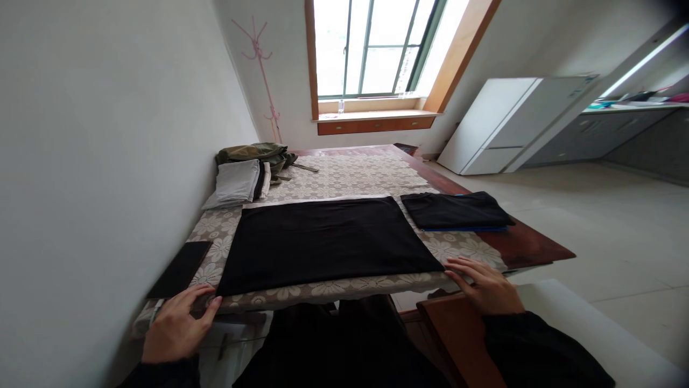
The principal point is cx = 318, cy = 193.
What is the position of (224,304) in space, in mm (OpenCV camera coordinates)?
(-201, 317, 360)

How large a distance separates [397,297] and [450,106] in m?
2.661

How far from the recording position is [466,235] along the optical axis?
49.1cm

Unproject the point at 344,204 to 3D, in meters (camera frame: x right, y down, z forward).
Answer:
(0.092, 0.052, 0.582)

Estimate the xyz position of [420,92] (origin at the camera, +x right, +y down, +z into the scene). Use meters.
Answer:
(1.380, -1.808, 2.277)

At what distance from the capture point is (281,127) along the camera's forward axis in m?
1.778

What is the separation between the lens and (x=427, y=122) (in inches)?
87.64

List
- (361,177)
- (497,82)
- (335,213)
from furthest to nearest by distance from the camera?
(497,82)
(361,177)
(335,213)

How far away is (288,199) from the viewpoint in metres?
0.655

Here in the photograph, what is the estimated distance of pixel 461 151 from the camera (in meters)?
2.105

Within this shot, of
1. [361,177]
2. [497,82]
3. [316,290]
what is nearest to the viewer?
[316,290]

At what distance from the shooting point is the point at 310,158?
0.980m

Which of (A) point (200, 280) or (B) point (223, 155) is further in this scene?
(B) point (223, 155)

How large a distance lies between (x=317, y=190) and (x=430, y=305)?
2.195ft

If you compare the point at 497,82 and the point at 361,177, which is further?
the point at 497,82

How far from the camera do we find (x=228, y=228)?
0.538m

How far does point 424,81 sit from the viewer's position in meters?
2.287

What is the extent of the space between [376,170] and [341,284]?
659mm

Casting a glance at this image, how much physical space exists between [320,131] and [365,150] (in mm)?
1150

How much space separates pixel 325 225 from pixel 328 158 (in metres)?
0.616

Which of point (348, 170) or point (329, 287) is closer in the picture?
point (329, 287)

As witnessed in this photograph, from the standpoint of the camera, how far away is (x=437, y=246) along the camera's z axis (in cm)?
45.7

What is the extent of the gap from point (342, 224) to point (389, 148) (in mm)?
860
